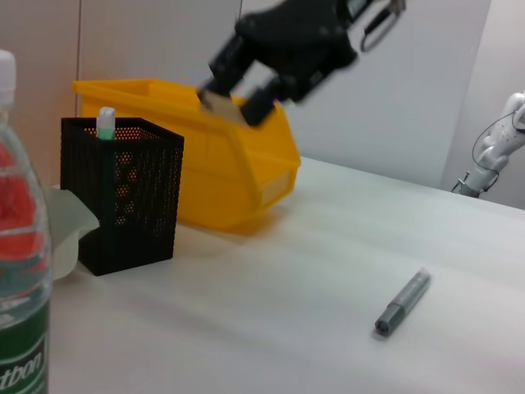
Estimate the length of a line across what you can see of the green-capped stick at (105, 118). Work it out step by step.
Real size ≈ 2.3 cm
Opposite edges: (105, 107), (105, 139)
Size in the image = 139 - 107 = 32 px
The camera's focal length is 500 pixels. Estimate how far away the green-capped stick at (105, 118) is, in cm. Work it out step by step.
Distance from the camera = focal length · real size / size in the image = 500 · 2.3 / 32 = 35.9 cm
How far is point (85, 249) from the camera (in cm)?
39.5
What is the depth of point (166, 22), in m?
0.683
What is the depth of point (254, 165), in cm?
59.1
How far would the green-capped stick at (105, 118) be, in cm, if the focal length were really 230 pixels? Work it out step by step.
Distance from the camera = focal length · real size / size in the image = 230 · 2.3 / 32 = 16.5 cm
